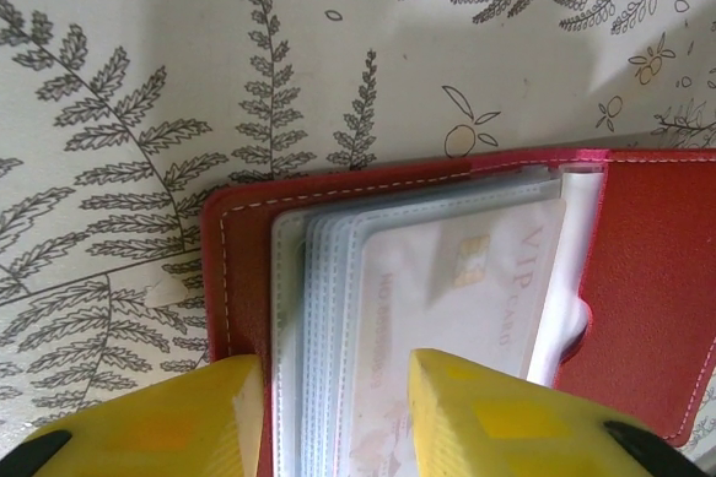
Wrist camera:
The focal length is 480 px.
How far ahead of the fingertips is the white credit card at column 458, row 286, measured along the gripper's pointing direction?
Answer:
It's 13 mm.
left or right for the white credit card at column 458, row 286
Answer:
Right!
